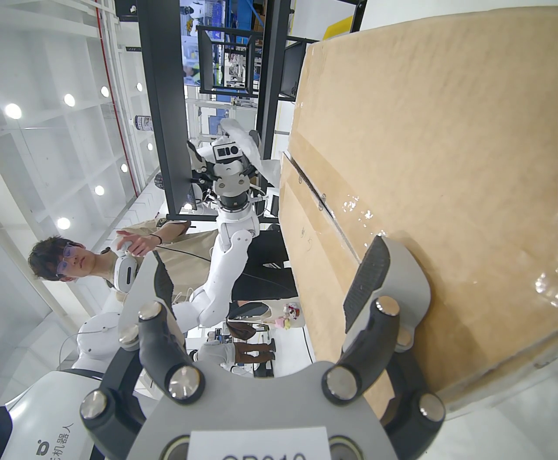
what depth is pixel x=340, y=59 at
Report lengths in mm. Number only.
152

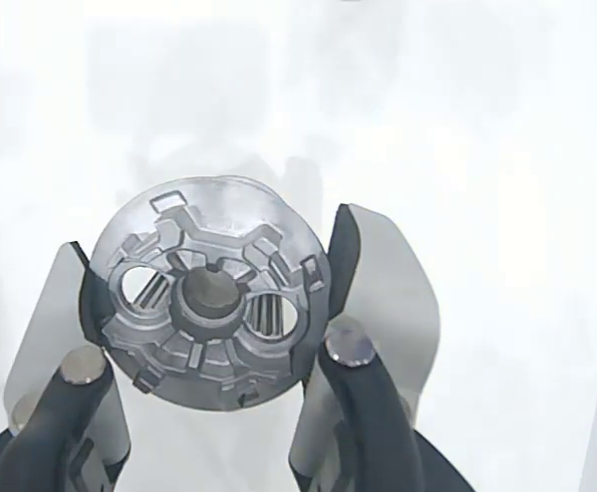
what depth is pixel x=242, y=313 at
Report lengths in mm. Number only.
106

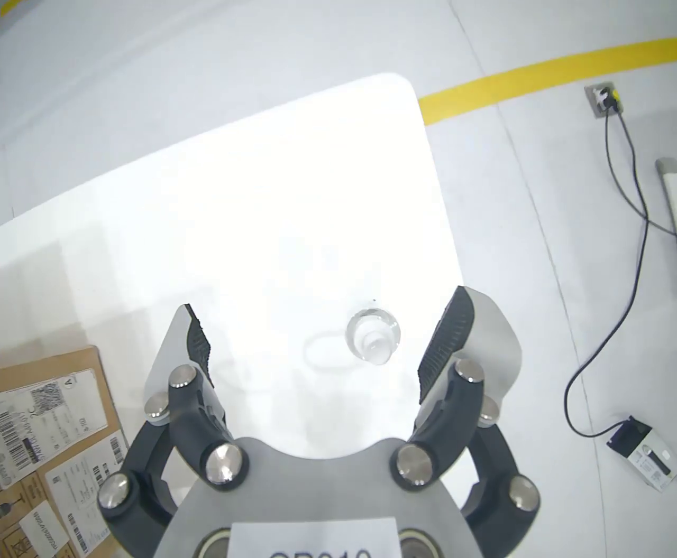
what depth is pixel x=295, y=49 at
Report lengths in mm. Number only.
892

